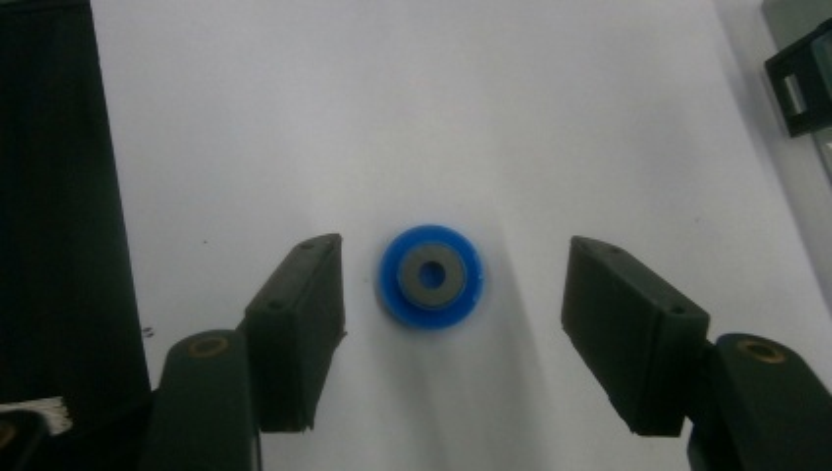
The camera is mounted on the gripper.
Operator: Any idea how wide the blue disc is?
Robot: 2.9 centimetres
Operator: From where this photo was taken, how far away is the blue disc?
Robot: 11.9 centimetres
